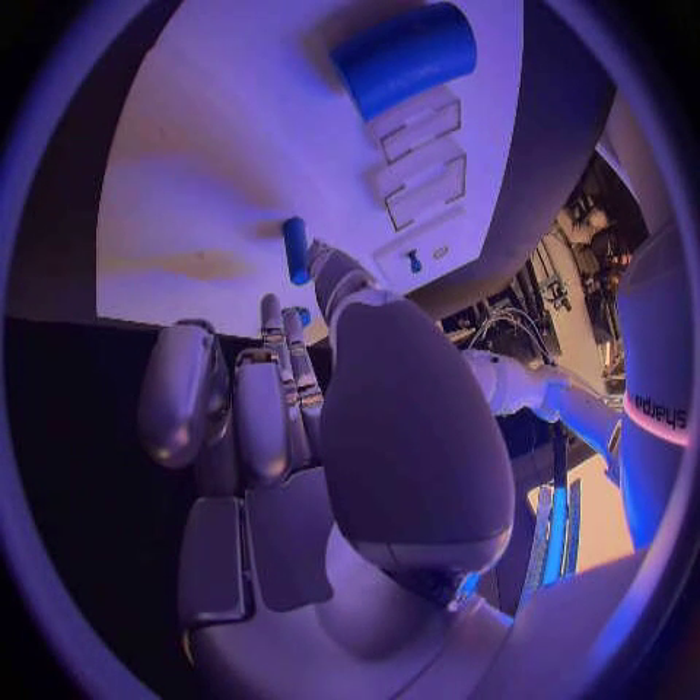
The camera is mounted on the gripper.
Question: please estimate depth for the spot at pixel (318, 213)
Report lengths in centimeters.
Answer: About 14 centimeters

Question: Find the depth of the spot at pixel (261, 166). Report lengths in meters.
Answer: About 0.10 meters

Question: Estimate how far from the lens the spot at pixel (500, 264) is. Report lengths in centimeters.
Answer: About 36 centimeters

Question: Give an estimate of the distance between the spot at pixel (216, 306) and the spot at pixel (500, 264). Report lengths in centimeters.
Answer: About 55 centimeters

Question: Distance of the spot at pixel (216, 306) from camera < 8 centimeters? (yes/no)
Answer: No

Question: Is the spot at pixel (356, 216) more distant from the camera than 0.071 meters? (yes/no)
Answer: Yes

